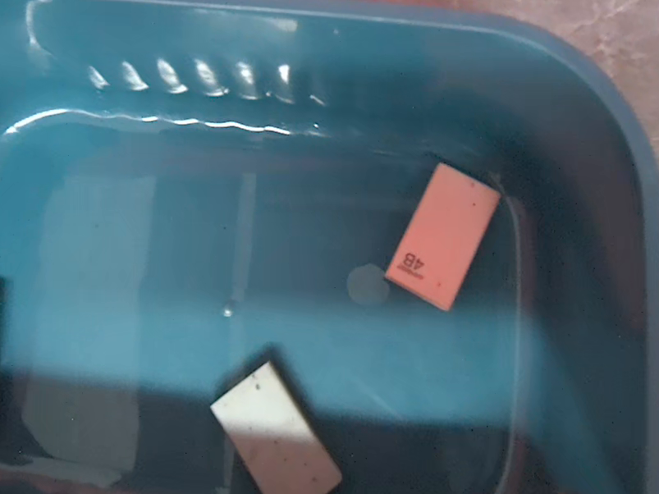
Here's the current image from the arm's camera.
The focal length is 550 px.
> Reading the photo left to right like a line of English text, do you come to the pink eraser @ (455,211) before or after the photo's centre? Format: JSON
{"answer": "after"}
> If the camera swivels sideways, in which direction, right or left, is the pink eraser @ (455,211) lost before it is ever centred? Format: JSON
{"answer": "left"}
